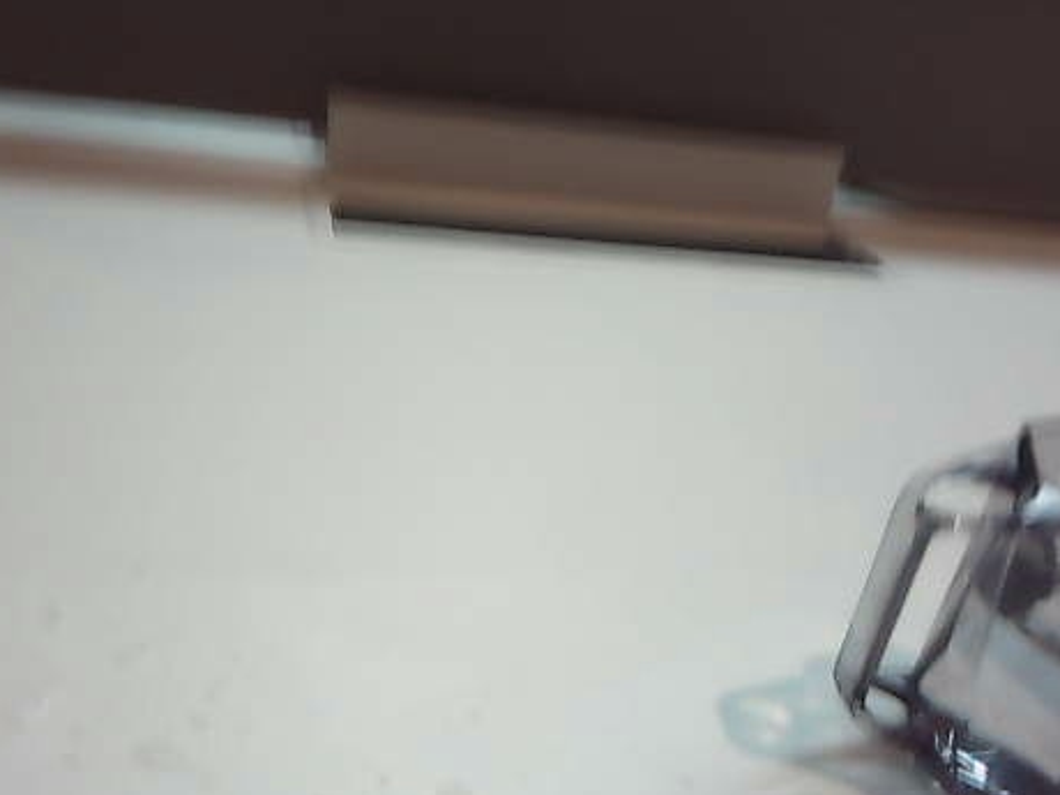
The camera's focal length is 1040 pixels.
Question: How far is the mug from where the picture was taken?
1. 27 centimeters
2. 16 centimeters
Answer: 1

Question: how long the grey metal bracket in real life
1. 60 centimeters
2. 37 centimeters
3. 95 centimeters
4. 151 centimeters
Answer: 2

